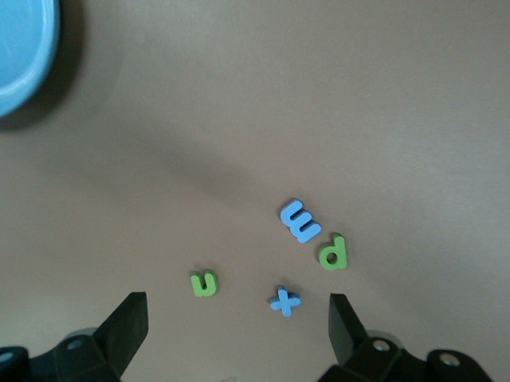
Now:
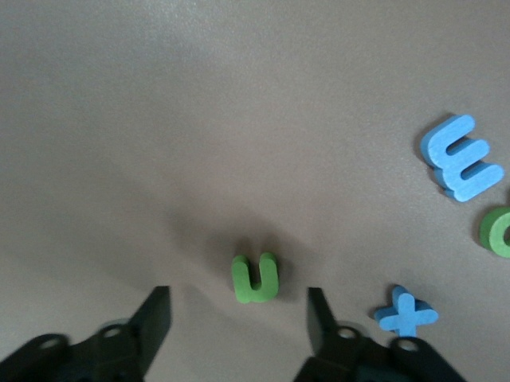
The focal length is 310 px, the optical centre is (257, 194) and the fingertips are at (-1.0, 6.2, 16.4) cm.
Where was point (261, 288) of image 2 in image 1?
[207, 288]
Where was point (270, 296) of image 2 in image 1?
[212, 292]
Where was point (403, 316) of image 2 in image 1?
[282, 301]
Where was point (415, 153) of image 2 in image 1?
[277, 219]
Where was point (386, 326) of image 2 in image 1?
[274, 307]
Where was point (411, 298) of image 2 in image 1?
[285, 292]
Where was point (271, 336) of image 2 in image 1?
[215, 314]
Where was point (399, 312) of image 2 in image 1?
[280, 299]
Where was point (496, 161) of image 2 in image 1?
[315, 222]
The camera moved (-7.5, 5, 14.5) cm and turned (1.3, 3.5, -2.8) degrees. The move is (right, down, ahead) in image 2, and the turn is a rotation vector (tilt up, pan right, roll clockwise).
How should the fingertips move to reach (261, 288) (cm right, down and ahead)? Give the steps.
Same point in image 1: (207, 288)
Lens distortion: small
Without the rotation = (207, 288) rotated by (-1.3, -3.5, 2.8) degrees = (182, 294)
Disparity in x = 182 - 261 = -79 px
Pixels from centre = 182 - 257 = -75 px
Depth = (focal length * move right - pixels from centre * move ahead) / disparity = (310 * (-7.5) - (-75) * 14.5) / (-79) = (-2325 - (-1087.5)) / (-79) = -1237.5 / (-79) = 15.7 cm
Right of the camera = (x - centre x) * depth / focal length = (261 - 257) * 15.7 / 310 = 0.2 cm
Down from the camera = (y - centre y) * depth / focal length = (288 - 194) * 15.7 / 310 = 4.8 cm
From the fingertips = (right, down, depth) - fingertips = (0.2, 4.8, 15.7) - (-1.0, 6.2, 16.4) = (1.2, -1.4, -0.7) cm
If I closed now, would that point be between the fingertips? maybe
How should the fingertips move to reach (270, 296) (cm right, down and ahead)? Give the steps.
Same point in image 1: (212, 292)
Lens distortion: small
Without the rotation = (212, 292) rotated by (-1.3, -3.5, 2.8) degrees = (187, 298)
Disparity in x = 187 - 270 = -83 px
Pixels from centre = 187 - 257 = -70 px
Depth = (focal length * move right - pixels from centre * move ahead) / disparity = (310 * (-7.5) - (-70) * 14.5) / (-83) = (-2325 - (-1015)) / (-83) = -1310 / (-83) = 15.8 cm
Right of the camera = (x - centre x) * depth / focal length = (270 - 257) * 15.8 / 310 = 0.7 cm
Down from the camera = (y - centre y) * depth / focal length = (296 - 194) * 15.8 / 310 = 5.2 cm
From the fingertips = (right, down, depth) - fingertips = (0.7, 5.2, 15.8) - (-1.0, 6.2, 16.4) = (1.7, -1.0, -0.6) cm
If I closed now, would that point be between the fingertips? maybe
